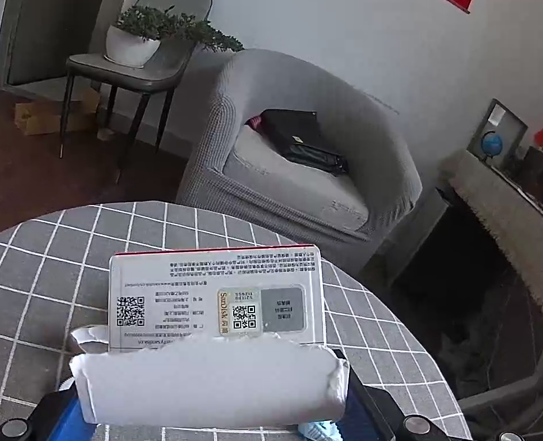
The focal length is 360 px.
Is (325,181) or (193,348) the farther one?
(325,181)

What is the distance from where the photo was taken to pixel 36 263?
22.2cm

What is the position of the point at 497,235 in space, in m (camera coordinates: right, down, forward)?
(0.771, 0.026, 1.023)

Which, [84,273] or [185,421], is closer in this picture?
[185,421]

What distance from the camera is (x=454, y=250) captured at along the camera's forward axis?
1415 millimetres

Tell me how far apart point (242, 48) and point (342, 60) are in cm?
43.4

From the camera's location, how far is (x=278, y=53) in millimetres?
1355

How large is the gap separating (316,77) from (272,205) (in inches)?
26.91

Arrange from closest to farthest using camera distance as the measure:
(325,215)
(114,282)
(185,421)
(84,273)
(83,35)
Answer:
(185,421) < (114,282) < (84,273) < (325,215) < (83,35)

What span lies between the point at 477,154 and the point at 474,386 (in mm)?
1019

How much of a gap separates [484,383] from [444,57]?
1380mm

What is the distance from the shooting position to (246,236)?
37.8cm

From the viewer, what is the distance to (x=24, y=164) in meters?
1.15

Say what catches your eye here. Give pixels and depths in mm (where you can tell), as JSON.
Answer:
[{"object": "torn white cardboard box", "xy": [213, 329]}, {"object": "blue wrapper", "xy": [323, 435], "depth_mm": 203}]

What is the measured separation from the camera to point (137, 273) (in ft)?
0.38

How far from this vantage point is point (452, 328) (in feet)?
4.99

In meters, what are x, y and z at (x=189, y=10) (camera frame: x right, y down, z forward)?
(-0.313, -0.933, 1.324)

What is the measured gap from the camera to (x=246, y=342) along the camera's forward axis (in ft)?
0.28
